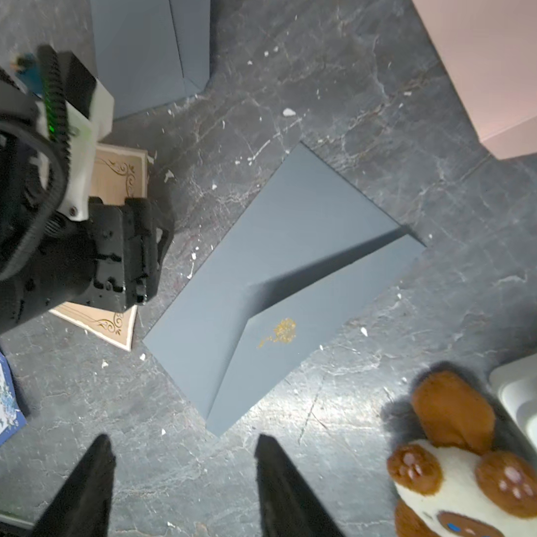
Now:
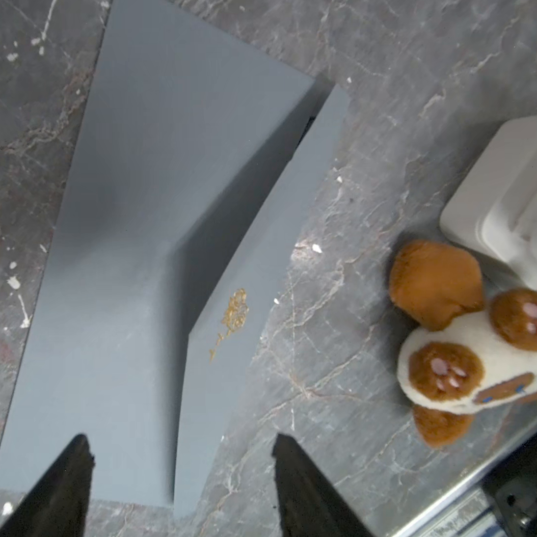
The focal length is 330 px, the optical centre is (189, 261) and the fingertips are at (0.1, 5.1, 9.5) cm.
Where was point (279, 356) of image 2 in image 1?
[310, 384]
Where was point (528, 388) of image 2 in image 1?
out of view
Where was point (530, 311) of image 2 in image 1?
[510, 474]
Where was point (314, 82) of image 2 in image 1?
[399, 228]
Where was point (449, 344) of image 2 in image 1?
[426, 451]
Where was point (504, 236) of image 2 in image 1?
[515, 407]
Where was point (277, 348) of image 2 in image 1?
[310, 378]
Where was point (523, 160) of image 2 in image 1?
out of view
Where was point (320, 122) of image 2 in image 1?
[384, 251]
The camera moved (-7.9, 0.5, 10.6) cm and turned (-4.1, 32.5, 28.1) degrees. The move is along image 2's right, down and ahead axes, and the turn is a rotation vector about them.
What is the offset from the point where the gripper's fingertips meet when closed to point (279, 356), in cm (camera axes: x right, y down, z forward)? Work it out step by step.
Same point in image 1: (310, 384)
Lens distortion: small
Corrected for the turn = (310, 384) rotated by (4.1, -32.5, -28.1) degrees = (158, 329)
Disparity in x = 158 - 279 = -121 px
Pixels from centre = 158 - 189 = -31 px
Depth = (focal length · move right - pixels from centre · move ahead) / disparity = (330 · (-7.9) - (-31) · 10.6) / (-121) = (-2607 - (-328.6)) / (-121) = -2278.4 / (-121) = 18.8 cm
Right of the camera ≈ 5.1 cm
Down from the camera ≈ 5.0 cm
Offset = (right, down, depth) - fingertips = (5.1, 5.0, 18.8) - (0.1, 5.1, 9.5) = (5.0, -0.1, 9.3) cm
Between the fingers? no
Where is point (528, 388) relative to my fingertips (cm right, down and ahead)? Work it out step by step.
Same point in image 1: out of view, so can't triangulate
Depth by eye ≈ 17.1 cm
Right of the camera ≈ 17.6 cm
Down from the camera ≈ 6.1 cm
Offset = (right, down, depth) - fingertips = (17.6, 6.1, 17.1) - (0.1, 5.1, 9.5) = (17.5, 1.0, 7.6) cm
Between the fingers? no
